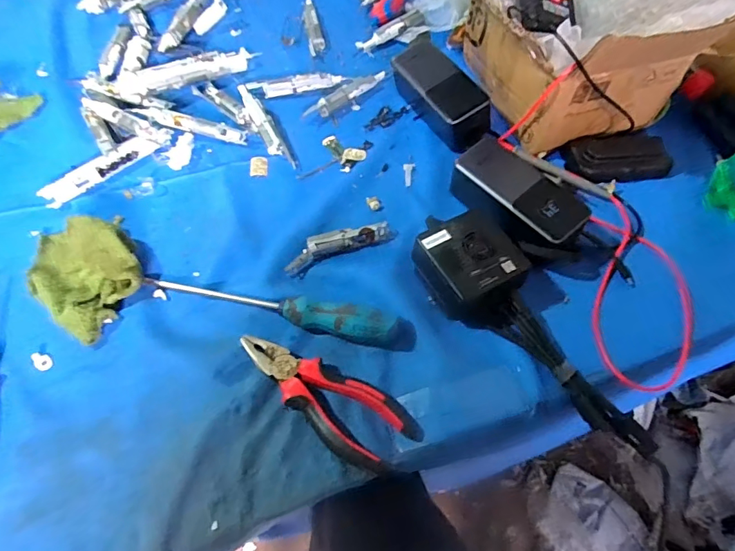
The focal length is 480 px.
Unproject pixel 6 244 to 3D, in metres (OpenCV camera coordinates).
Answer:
(-0.353, -0.030, 0.466)

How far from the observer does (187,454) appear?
1.187 ft

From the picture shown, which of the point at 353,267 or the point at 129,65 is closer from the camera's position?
the point at 353,267

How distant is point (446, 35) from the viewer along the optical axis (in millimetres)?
640

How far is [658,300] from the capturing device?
1.437 feet

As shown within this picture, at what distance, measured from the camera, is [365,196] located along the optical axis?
0.50m

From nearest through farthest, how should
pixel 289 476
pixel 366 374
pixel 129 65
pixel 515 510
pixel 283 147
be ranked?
pixel 289 476, pixel 366 374, pixel 283 147, pixel 129 65, pixel 515 510

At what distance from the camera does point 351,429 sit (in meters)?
0.38

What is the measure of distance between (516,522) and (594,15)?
81.1 cm

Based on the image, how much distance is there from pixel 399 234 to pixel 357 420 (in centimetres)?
18.2

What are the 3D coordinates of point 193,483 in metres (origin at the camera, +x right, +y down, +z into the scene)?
(-0.129, 0.155, 0.353)

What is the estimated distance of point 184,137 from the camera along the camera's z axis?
525mm

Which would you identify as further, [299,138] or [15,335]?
[299,138]

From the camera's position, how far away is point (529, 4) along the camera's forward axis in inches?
20.07

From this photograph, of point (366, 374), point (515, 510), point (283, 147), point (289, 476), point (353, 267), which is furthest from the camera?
point (515, 510)

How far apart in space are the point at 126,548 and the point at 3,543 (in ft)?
0.28

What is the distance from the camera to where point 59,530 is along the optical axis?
0.34m

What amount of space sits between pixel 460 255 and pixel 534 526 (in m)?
0.68

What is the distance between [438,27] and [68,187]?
0.50 metres

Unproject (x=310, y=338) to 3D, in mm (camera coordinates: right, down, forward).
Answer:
(-50, 55, 417)

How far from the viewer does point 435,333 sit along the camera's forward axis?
1.354ft

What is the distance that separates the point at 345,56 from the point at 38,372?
0.49m

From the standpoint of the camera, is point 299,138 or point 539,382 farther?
point 299,138
